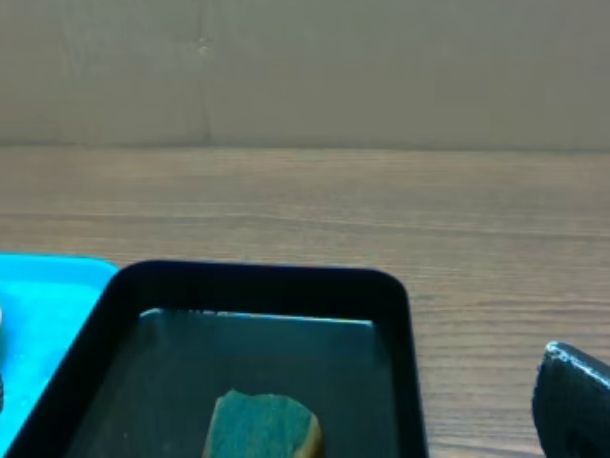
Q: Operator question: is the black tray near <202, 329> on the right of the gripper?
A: No
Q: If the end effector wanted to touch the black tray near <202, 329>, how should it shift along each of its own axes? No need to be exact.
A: 4 centimetres left / 18 centimetres down / 22 centimetres forward
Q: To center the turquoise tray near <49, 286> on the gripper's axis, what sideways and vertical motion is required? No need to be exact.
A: 16 centimetres left / 18 centimetres down
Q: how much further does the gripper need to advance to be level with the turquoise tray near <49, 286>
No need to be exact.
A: 27 centimetres
